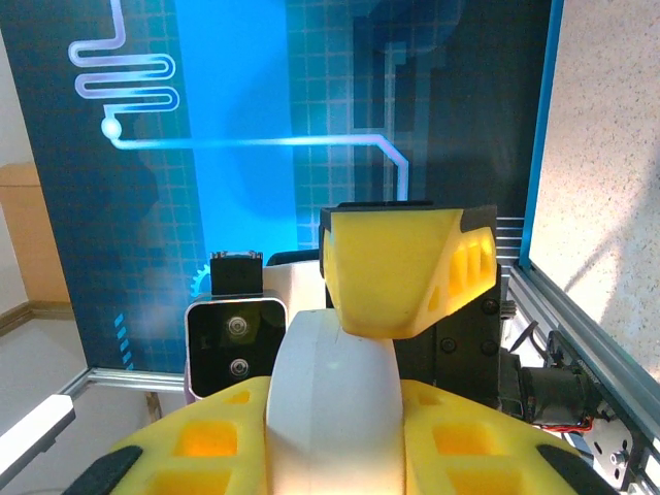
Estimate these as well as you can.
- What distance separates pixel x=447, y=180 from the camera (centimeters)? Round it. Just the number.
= 71
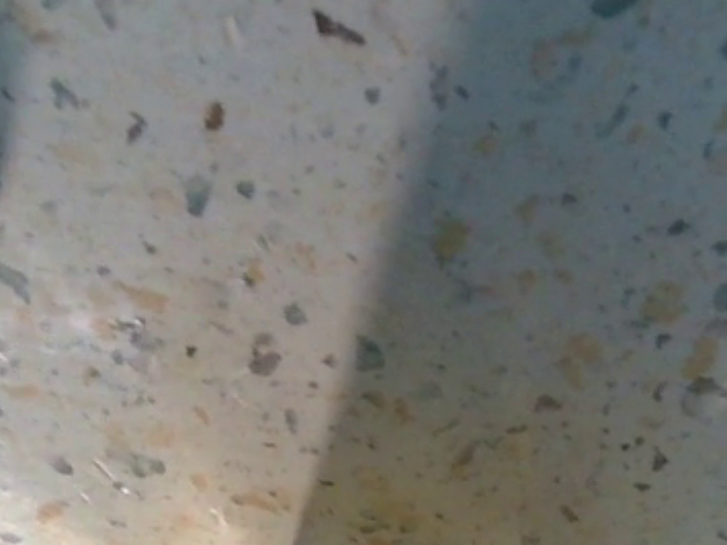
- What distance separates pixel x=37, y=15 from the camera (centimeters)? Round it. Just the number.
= 6
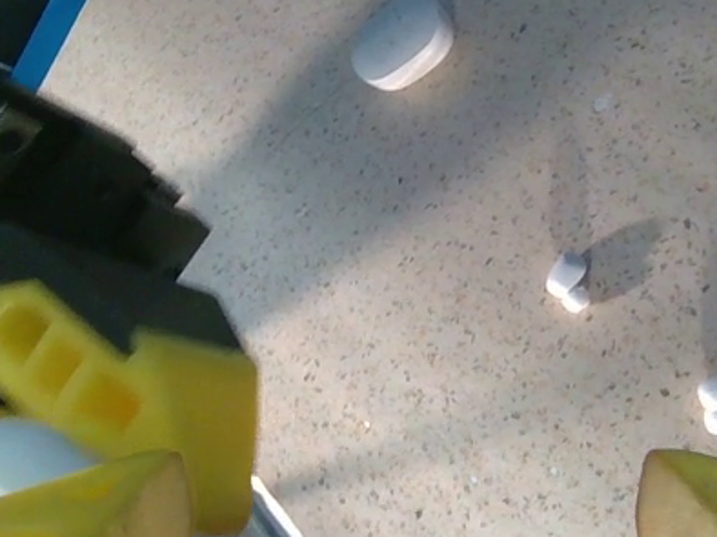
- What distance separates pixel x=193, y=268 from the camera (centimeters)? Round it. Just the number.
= 49
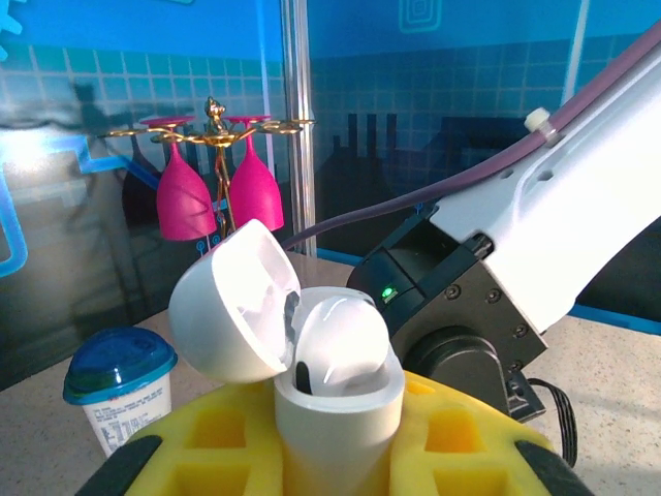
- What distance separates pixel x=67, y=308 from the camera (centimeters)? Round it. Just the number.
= 55
